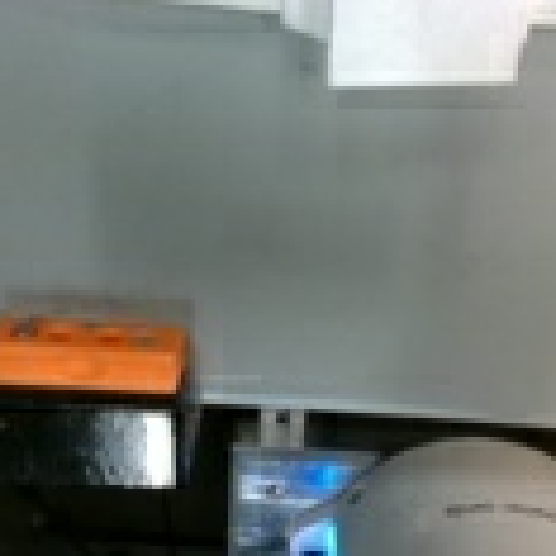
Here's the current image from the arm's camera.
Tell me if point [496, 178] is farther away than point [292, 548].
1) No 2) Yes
1
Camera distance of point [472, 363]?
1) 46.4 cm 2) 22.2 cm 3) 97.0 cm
2
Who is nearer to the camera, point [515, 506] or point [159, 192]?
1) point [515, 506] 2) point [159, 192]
2
